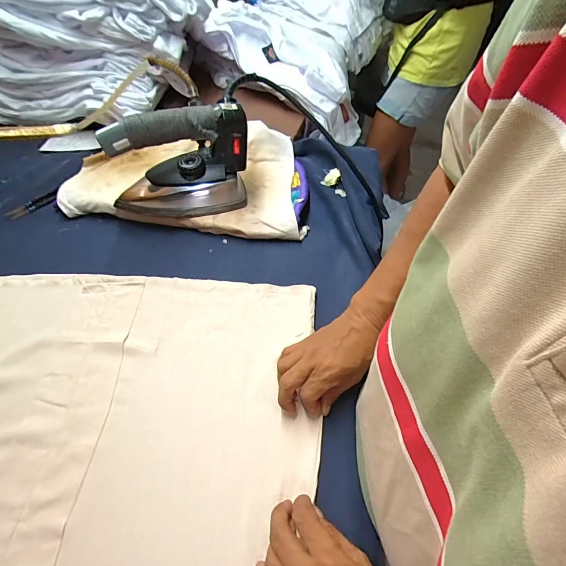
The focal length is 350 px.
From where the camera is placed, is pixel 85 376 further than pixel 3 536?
Yes

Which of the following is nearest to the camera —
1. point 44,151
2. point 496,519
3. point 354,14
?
point 496,519

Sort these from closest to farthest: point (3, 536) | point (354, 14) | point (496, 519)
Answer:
point (496, 519), point (3, 536), point (354, 14)

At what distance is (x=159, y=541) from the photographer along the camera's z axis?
305mm

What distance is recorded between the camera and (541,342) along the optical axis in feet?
0.483

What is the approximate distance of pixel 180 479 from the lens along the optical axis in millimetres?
335

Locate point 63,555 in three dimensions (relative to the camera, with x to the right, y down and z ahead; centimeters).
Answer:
(-18.7, 23.2, 29.9)

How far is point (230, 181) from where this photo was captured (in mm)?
517

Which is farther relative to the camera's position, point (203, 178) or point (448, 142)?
point (203, 178)

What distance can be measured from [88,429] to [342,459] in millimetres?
261

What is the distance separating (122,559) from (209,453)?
104 mm

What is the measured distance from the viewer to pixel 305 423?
1.200 feet

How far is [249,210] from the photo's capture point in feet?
1.775

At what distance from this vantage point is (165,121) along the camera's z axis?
18.13 inches

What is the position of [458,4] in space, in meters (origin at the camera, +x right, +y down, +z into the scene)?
(0.461, -0.732, 0.922)

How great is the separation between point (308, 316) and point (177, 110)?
31.8 centimetres

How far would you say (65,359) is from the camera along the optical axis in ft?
1.353

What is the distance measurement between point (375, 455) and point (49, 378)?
0.359 m

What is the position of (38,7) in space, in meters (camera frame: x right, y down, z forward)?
(-0.415, -0.468, 0.596)

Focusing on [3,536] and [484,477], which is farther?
[3,536]

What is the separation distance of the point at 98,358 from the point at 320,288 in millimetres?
286

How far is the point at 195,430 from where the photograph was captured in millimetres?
364

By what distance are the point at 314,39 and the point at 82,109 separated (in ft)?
2.221
